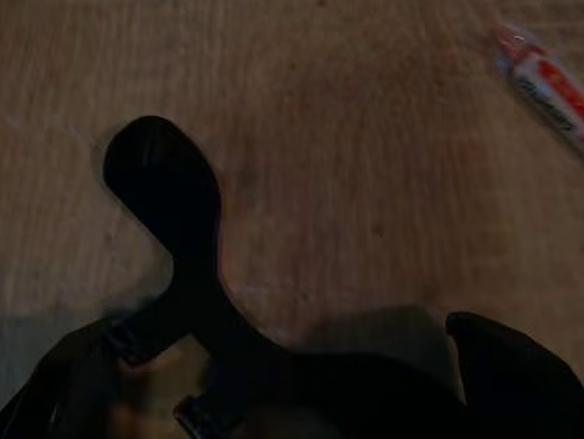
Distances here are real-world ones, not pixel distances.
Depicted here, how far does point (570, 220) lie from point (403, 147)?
0.137 feet

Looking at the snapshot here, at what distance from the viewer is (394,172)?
13.5 cm

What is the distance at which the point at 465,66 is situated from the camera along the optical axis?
154 millimetres

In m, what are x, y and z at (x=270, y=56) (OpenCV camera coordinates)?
(-0.006, -0.041, 0.150)

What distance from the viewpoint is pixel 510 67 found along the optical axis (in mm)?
153

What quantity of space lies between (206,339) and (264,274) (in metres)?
0.018

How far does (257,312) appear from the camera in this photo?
117 mm

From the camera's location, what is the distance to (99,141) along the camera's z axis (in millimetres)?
132

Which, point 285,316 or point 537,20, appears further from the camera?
point 537,20

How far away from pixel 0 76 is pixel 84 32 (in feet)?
0.077

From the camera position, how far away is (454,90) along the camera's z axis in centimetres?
15.1

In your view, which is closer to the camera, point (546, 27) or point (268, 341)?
point (268, 341)

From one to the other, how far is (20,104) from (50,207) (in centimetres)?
2.8

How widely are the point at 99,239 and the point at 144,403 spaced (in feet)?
0.132

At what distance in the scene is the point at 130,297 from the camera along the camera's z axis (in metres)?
0.120

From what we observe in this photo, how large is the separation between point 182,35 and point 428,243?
3.18 inches

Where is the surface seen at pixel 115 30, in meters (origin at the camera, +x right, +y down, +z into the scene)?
(-0.045, -0.048, 0.146)

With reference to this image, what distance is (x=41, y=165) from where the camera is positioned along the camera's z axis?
0.418 feet

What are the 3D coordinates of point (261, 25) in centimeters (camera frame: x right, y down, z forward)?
(-0.8, -5.0, 15.2)

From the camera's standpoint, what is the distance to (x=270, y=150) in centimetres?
13.6
